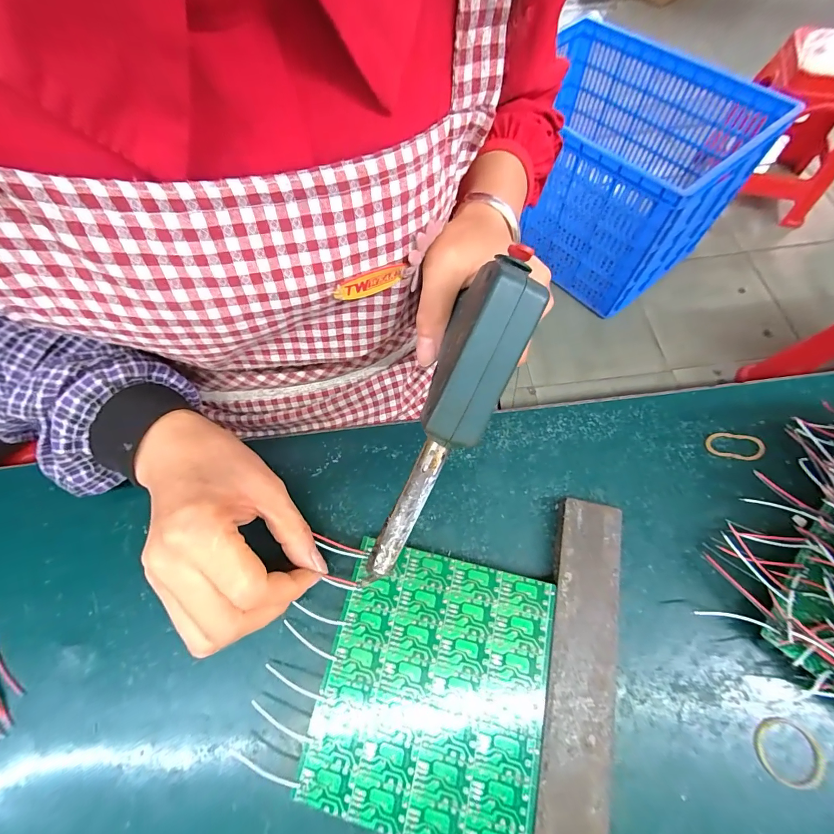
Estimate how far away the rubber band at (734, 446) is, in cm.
26.3
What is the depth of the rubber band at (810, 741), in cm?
19.4
